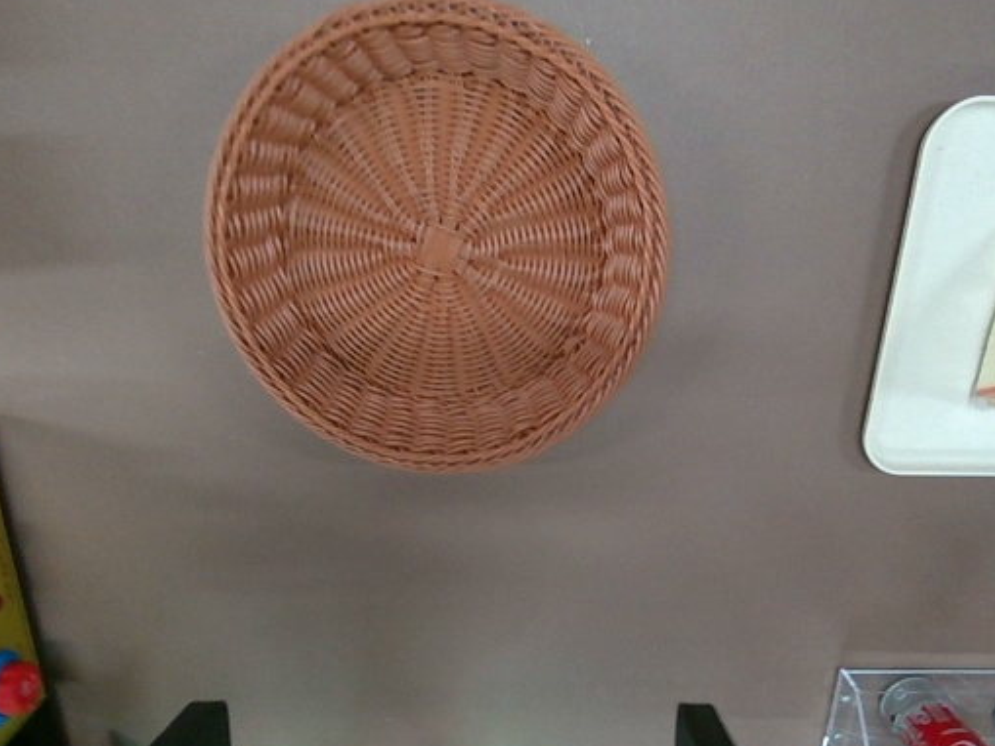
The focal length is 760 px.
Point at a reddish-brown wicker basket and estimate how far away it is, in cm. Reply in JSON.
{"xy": [438, 209], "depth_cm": 50.9}
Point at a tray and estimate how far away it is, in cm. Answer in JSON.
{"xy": [994, 155], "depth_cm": 50.9}
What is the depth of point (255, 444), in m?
0.59
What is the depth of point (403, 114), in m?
0.49
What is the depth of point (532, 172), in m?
0.50
